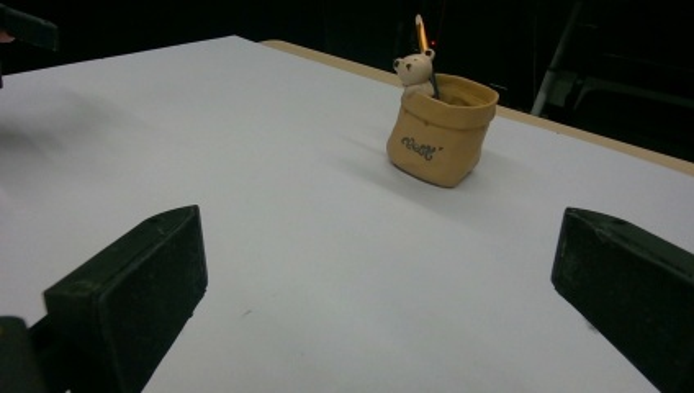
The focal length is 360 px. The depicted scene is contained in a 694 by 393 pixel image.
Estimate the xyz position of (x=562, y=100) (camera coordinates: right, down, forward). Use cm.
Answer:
(90.4, -40.2, 147.2)

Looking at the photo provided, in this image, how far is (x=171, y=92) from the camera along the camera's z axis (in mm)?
455

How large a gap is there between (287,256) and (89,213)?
0.159 metres

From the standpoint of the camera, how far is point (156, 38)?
1.000 m

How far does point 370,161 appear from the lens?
34.6cm

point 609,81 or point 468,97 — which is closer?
point 468,97

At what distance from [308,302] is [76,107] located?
1.261 feet

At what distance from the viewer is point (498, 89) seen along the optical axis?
1.936m

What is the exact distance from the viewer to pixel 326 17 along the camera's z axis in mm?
1550

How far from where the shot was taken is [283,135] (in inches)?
14.97

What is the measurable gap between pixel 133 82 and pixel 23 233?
29.4 cm

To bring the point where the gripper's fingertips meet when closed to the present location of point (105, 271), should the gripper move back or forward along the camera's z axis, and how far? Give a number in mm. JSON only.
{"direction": "back", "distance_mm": 55}

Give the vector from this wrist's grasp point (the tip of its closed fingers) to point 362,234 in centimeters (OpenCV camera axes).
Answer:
(0.4, 2.0, 15.1)

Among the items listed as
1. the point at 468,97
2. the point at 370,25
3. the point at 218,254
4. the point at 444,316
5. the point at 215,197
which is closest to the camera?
the point at 444,316

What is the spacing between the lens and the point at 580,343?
201 mm

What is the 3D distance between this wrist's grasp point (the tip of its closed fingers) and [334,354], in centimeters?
11.0

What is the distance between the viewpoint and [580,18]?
4.297ft

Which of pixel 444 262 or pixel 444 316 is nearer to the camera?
pixel 444 316

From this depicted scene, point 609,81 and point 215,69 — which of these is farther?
point 609,81

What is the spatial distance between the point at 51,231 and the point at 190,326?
14.2 centimetres

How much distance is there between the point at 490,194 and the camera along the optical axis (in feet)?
1.023

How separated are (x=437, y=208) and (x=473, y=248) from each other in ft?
0.154

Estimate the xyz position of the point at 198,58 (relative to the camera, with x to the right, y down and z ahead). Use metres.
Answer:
(-0.235, -0.222, 0.565)

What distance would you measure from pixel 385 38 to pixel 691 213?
1693mm

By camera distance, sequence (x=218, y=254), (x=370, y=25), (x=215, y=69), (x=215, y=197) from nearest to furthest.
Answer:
1. (x=218, y=254)
2. (x=215, y=197)
3. (x=215, y=69)
4. (x=370, y=25)

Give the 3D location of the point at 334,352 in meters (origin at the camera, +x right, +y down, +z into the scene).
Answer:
(-0.006, 0.084, 0.190)

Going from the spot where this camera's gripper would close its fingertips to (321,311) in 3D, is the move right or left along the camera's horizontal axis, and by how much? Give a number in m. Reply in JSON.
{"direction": "left", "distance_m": 0.023}
